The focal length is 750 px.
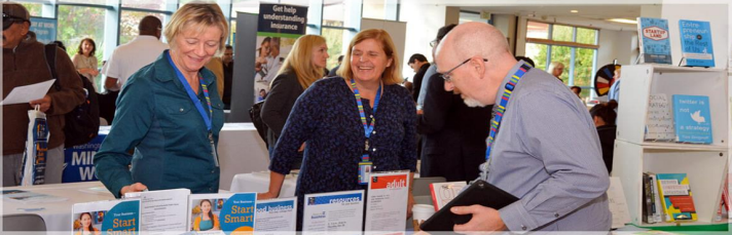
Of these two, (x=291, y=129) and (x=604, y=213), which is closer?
(x=604, y=213)

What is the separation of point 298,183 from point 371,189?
61 cm

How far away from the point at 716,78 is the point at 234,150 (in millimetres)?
3447

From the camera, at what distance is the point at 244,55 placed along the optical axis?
850 cm

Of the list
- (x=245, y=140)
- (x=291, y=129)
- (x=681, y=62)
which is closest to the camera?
(x=291, y=129)

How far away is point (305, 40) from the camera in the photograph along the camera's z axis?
408 centimetres

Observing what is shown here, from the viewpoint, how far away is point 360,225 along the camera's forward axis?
7.39ft

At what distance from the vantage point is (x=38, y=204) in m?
2.47

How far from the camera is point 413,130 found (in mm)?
3098

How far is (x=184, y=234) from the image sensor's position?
1.88m

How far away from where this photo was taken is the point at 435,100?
4016 mm

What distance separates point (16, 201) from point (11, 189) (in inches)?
8.8

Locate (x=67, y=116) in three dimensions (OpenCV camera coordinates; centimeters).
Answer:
(-146, -1, 364)

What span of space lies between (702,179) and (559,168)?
7.87ft

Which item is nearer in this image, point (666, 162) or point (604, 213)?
point (604, 213)

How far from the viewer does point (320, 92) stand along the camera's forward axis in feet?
9.36

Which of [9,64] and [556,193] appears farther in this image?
[9,64]

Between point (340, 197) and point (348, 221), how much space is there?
0.08m

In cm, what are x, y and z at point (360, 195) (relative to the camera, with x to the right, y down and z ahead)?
(-2, 24, 225)

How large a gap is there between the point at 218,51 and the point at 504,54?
0.96 m

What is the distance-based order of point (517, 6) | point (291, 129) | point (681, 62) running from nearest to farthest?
1. point (291, 129)
2. point (681, 62)
3. point (517, 6)

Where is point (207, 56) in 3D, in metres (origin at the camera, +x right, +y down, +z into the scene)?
(-0.48, -0.18, 2.26)

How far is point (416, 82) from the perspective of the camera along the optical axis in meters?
6.98
